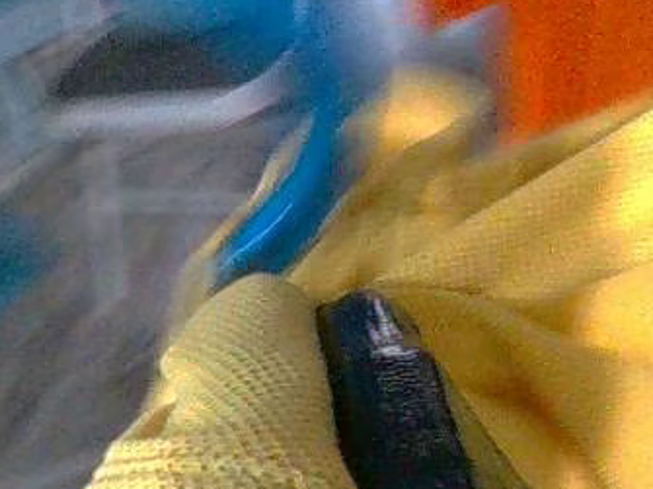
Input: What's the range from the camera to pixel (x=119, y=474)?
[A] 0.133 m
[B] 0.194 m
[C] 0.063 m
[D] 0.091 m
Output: C
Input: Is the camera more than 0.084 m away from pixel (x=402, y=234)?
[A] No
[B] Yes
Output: B
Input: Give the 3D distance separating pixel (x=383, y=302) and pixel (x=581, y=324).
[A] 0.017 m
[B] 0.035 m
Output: B
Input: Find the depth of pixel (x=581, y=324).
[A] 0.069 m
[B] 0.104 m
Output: B
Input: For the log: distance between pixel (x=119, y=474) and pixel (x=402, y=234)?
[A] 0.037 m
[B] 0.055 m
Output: B
